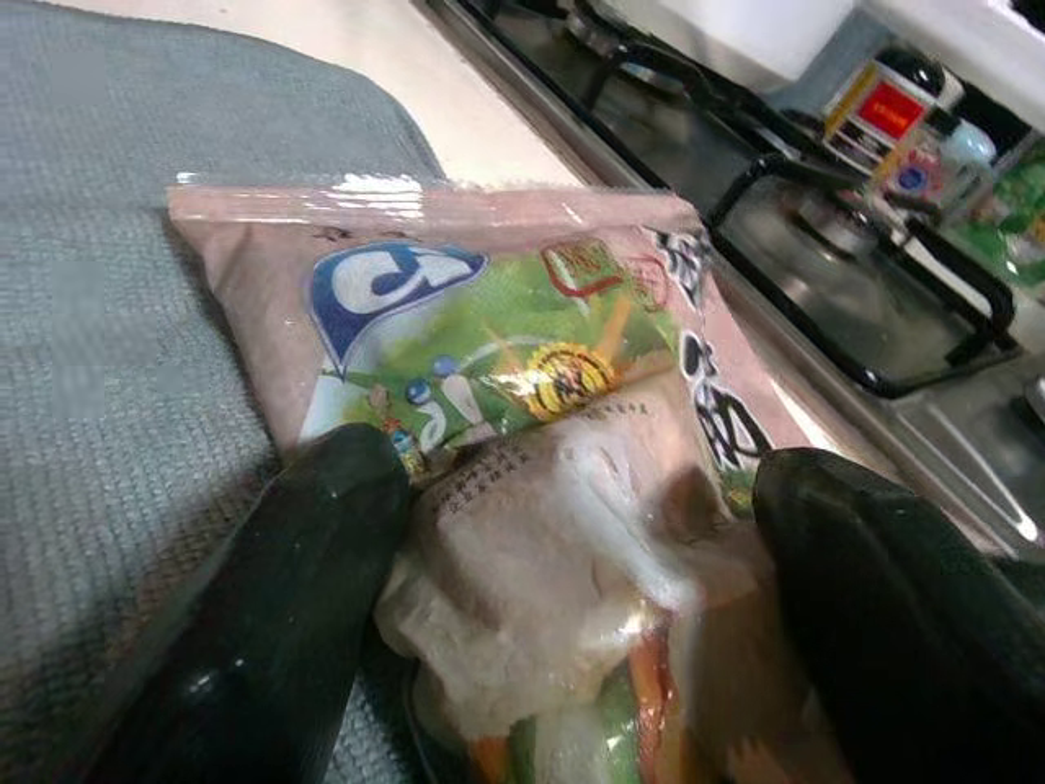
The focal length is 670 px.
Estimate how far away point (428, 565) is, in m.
0.09
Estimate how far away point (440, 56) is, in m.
0.27
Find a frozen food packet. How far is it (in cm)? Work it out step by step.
Pixel: (578, 595)
Edge pixels: (420, 715), (772, 569)
Size in the image = sqrt((772 - 420)^2 + (715 - 569)^2) = 381 px
Real size: about 4.9 cm
Distance = focal length * real size / size in the image = 670 * 4.9 / 381 = 8.6 cm
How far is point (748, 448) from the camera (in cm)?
14.0
